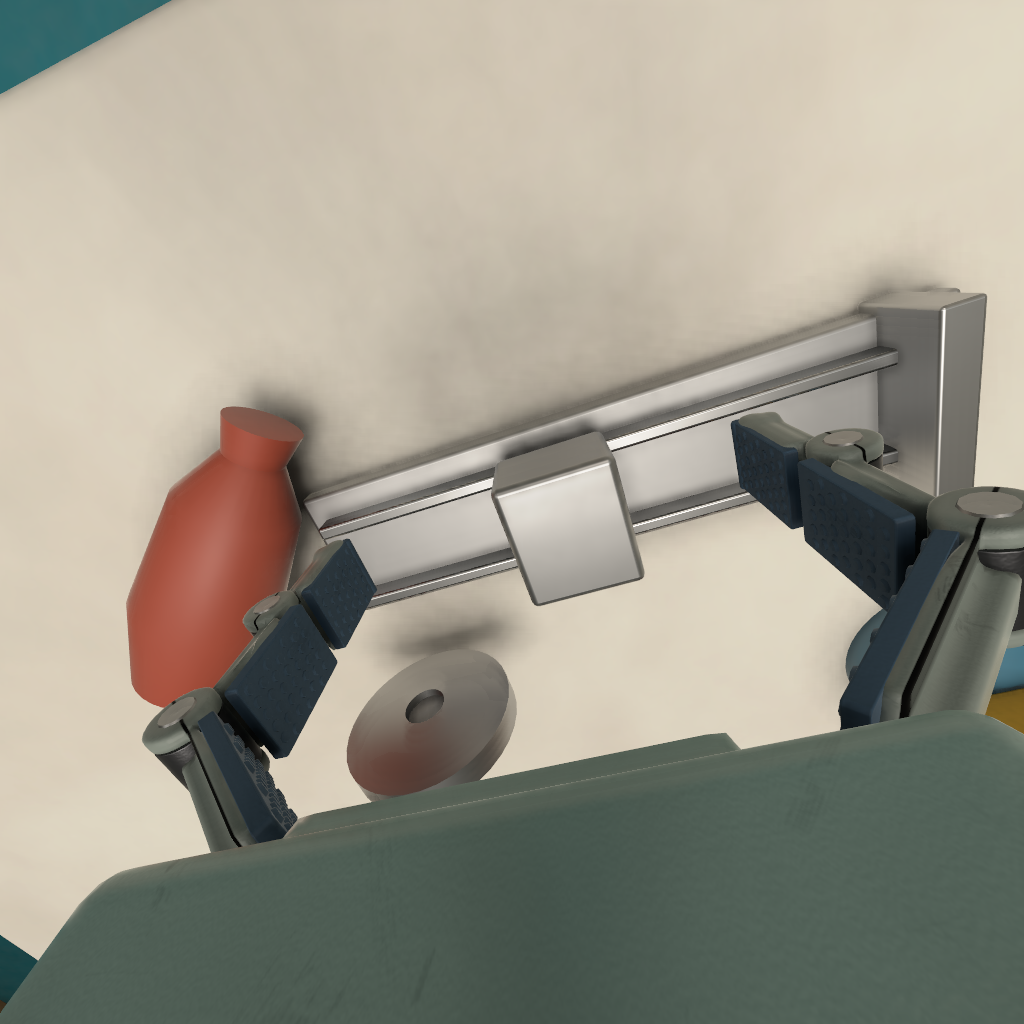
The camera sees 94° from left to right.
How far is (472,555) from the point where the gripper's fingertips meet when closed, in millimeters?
133

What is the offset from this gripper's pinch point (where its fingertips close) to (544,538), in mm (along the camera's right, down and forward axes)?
(7, 12, 59)

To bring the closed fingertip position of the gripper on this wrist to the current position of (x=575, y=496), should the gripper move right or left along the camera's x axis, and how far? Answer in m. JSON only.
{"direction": "right", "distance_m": 0.020}

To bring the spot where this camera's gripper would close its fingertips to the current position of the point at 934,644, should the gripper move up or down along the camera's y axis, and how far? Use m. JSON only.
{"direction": "down", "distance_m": 0.018}

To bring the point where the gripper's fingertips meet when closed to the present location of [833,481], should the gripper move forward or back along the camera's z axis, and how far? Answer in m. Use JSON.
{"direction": "back", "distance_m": 0.065}

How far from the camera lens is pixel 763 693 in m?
0.358

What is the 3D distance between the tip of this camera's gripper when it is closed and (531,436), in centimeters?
10.1

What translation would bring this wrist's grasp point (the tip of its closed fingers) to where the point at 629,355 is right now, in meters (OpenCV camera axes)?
(0.054, -0.085, 0.087)

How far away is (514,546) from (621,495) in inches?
2.22

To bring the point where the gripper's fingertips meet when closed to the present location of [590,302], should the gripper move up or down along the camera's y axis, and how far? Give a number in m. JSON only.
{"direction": "up", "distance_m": 0.109}

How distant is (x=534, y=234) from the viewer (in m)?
0.234

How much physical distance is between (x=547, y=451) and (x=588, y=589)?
2.89 inches

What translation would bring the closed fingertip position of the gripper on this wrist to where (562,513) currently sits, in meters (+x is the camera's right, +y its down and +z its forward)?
(0.015, 0.000, 0.054)

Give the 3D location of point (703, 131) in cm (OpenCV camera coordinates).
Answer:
(8.6, -17.2, 21.5)

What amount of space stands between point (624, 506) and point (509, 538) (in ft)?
0.186

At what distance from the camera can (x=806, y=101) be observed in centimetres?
20.9

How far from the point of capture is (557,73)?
20.8 centimetres

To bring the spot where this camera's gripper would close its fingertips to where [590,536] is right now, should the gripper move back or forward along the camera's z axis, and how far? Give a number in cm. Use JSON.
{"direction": "forward", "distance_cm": 5.8}

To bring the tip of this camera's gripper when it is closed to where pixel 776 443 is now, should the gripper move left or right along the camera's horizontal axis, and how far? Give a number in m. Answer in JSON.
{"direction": "right", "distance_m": 0.063}

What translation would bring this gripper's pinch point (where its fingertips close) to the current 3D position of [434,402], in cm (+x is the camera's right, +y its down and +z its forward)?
(-5.3, -6.3, 10.1)
